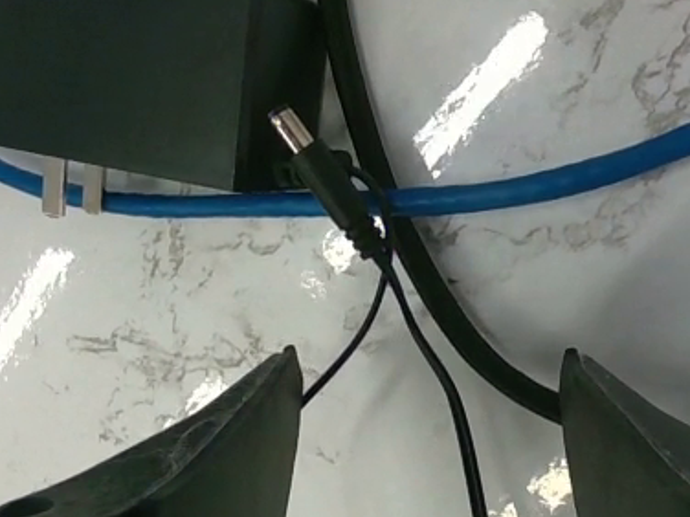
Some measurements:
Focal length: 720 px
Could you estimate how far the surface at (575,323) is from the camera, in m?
Approx. 0.154 m
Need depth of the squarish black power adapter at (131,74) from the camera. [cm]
Approx. 16.0 cm
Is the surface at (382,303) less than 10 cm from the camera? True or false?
False
